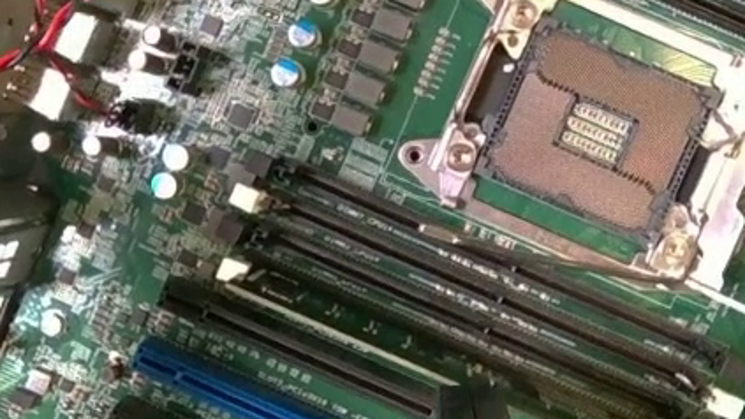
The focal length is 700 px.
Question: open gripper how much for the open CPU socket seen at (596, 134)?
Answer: 8.6 cm

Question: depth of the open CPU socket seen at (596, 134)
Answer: 21.0 cm

